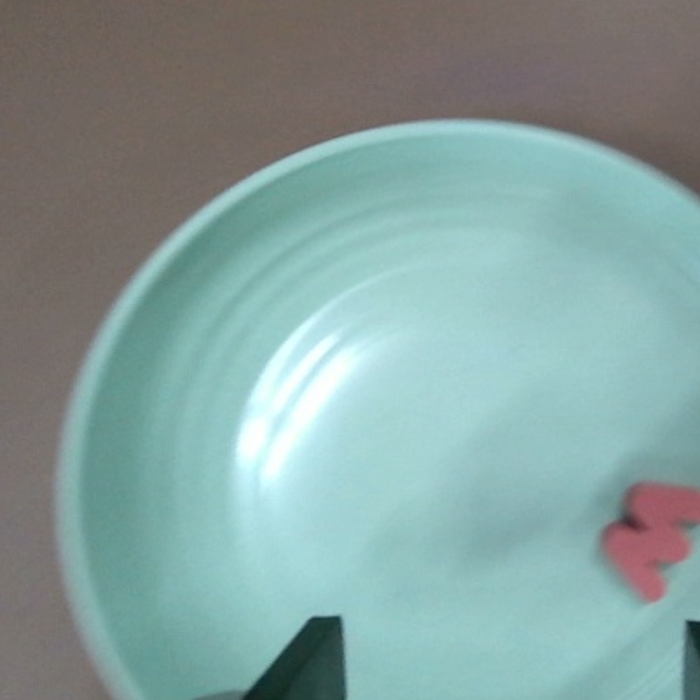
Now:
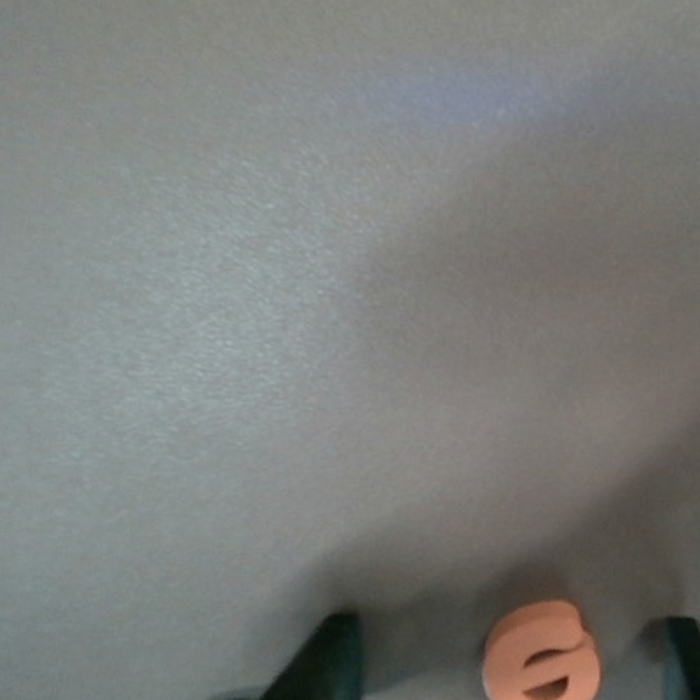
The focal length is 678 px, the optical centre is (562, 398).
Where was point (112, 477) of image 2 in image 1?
out of view
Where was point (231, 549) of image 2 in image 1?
out of view
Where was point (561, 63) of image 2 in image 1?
out of view
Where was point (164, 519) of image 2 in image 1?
out of view
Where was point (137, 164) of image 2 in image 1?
out of view
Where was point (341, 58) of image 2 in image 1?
out of view
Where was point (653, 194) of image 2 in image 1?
out of view
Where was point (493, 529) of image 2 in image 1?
out of view
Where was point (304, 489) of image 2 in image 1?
out of view
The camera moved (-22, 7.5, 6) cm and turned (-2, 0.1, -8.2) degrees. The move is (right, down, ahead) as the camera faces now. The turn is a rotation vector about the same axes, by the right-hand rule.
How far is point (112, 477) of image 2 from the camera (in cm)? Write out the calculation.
Same point in image 1: out of view, so can't triangulate
Estimated depth: about 14.1 cm
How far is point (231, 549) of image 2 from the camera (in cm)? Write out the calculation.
Same point in image 1: out of view, so can't triangulate
Estimated depth: about 14.5 cm
